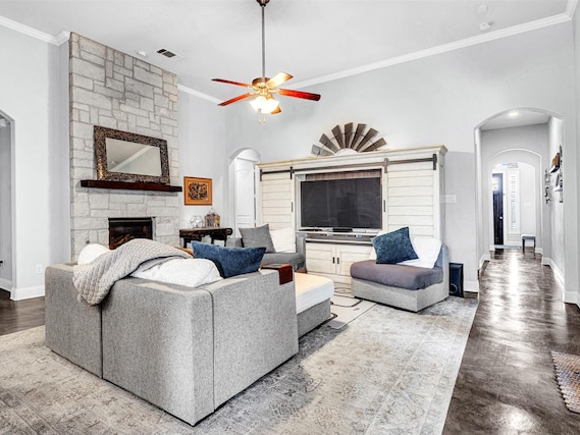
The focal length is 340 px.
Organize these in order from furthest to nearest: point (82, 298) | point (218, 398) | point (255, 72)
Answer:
point (255, 72) → point (82, 298) → point (218, 398)

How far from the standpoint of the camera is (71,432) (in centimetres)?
171

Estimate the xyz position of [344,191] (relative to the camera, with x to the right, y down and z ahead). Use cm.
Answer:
(82, -40, 524)

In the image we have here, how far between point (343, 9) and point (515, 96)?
2442 millimetres

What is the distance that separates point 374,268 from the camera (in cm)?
401

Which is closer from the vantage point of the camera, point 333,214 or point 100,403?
point 100,403

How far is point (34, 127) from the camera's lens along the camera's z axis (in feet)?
14.2

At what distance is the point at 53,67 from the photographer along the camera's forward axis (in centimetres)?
451

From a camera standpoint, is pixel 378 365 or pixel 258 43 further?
pixel 258 43

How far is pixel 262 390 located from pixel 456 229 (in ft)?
12.2

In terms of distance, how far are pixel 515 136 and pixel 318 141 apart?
5.21 m

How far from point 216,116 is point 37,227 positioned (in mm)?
3727

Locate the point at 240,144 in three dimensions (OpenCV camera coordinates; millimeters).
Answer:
(-993, -1454, 6791)

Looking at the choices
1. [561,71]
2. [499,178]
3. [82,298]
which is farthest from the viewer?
[499,178]

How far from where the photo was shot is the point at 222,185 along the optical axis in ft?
22.7

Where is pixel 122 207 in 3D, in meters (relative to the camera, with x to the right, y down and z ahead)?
(-2.40, -0.15, 4.89)

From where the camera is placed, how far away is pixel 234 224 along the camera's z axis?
7.04 metres

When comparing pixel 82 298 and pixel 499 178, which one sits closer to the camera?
pixel 82 298

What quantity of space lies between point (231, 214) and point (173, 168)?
5.70 ft

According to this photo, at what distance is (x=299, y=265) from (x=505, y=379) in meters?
2.94

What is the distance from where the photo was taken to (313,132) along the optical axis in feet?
19.5

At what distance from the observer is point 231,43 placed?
4.61 meters

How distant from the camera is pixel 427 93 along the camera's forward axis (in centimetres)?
493
